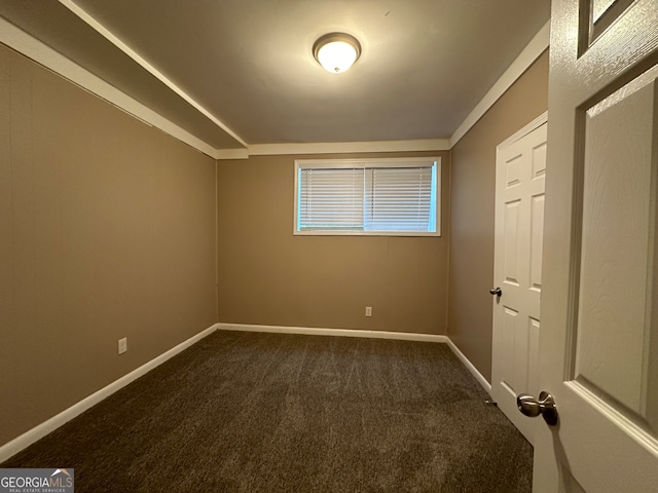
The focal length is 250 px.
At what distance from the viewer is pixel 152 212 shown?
2.33 m

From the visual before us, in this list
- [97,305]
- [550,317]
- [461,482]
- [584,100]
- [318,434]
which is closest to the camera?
[584,100]

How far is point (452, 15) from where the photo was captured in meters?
1.35

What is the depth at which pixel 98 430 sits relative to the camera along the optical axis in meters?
1.55

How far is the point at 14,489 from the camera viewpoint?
1.17m

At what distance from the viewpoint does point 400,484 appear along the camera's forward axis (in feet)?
4.07

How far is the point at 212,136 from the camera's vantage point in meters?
2.86

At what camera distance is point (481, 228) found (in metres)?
2.18

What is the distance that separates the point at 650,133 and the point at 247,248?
11.0 feet

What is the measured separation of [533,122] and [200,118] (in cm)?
274

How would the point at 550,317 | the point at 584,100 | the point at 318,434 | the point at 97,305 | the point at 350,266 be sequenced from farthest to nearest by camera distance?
the point at 350,266 → the point at 97,305 → the point at 318,434 → the point at 550,317 → the point at 584,100

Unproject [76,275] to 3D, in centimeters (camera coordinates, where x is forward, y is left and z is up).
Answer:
(170, 174, -20)

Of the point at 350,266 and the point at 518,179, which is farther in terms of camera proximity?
the point at 350,266

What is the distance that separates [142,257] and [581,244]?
9.20 ft

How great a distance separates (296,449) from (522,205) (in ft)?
6.78

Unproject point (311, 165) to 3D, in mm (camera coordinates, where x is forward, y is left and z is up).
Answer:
(3223, 236, 1060)

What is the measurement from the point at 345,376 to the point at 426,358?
940 mm

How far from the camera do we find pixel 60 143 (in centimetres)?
158

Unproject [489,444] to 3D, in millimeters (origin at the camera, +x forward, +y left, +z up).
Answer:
(1491, -978, -1203)

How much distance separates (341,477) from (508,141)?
2.35m

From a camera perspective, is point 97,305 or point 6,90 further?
point 97,305

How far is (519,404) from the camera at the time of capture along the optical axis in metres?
0.56

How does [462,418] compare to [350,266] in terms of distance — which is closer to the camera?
[462,418]
